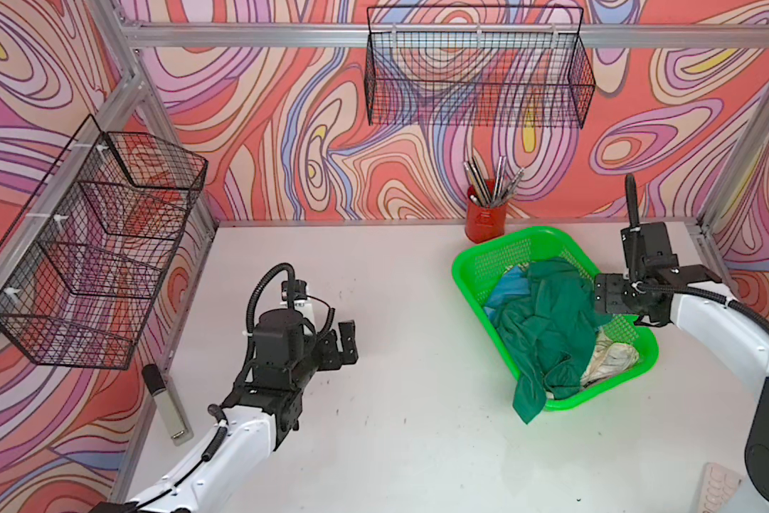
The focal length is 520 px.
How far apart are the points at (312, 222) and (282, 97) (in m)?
0.32
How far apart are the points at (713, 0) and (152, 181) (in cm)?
109.2
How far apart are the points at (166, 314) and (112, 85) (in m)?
0.45
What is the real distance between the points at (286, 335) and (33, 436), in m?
0.40
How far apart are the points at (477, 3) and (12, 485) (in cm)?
101.0
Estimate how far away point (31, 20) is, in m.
0.74
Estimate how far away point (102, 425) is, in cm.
87.0
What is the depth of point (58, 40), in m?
0.79
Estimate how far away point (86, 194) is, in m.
0.77
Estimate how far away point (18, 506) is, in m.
0.69
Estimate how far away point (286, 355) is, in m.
0.68
